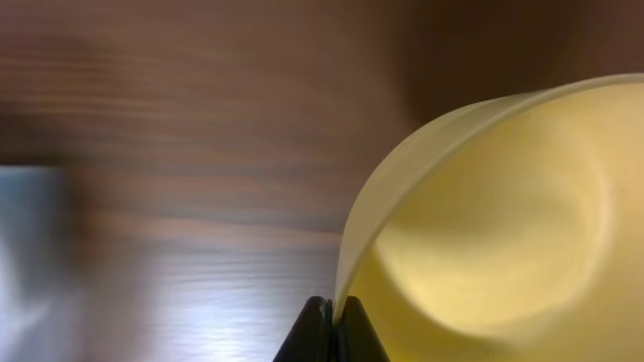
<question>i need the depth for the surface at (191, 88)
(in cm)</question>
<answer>23.8 cm from the camera.</answer>
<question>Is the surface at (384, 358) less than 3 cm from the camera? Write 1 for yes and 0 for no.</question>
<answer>0</answer>
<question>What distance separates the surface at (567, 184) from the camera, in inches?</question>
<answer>The camera is 4.8 in from the surface at (567, 184).</answer>
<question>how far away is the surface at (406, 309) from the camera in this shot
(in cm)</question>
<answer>About 13.0 cm.</answer>
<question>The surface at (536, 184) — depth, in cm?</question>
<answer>Around 12.2 cm.</answer>
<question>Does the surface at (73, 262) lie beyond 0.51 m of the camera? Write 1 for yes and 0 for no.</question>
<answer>0</answer>
